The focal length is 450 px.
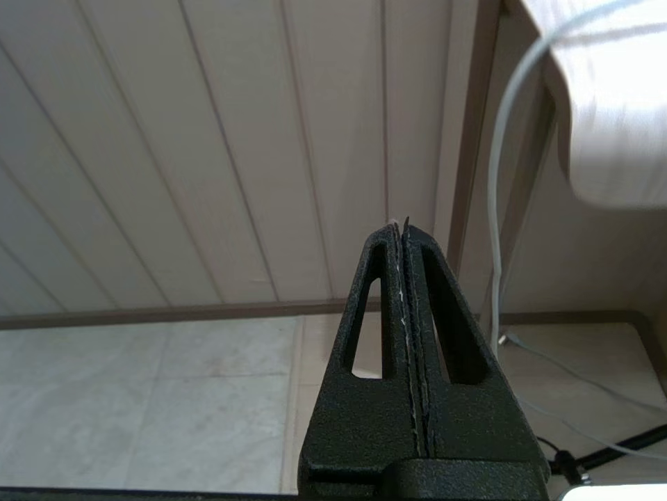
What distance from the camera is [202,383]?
1.05 meters

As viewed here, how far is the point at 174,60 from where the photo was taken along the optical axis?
68.1 cm

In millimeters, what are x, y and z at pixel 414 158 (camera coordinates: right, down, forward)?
(145, -158, 797)

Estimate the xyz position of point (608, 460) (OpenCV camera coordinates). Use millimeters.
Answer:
(531, 404, 848)

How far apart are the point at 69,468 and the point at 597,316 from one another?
1195 mm

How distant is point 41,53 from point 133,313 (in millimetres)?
660

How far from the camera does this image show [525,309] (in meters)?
1.05

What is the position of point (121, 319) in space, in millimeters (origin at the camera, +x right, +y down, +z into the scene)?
(-521, 172, 1182)

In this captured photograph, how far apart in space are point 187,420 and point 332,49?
0.79 m

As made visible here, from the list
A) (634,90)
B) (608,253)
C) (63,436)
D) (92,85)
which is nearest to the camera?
(634,90)

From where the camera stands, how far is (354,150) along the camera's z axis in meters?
0.79

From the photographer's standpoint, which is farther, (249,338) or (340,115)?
(249,338)

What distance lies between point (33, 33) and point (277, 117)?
0.34 m

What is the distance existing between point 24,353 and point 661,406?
4.779ft

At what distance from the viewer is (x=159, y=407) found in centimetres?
102.1

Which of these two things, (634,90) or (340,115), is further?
(340,115)

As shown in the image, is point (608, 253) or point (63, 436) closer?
point (608, 253)

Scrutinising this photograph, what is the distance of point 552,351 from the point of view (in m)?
1.01

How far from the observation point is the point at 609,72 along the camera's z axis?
26.3cm

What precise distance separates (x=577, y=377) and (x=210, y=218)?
32.97 inches

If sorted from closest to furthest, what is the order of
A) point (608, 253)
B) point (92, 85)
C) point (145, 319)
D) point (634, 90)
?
point (634, 90) → point (92, 85) → point (608, 253) → point (145, 319)

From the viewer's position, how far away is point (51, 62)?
689 mm

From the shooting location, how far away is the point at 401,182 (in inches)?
33.07
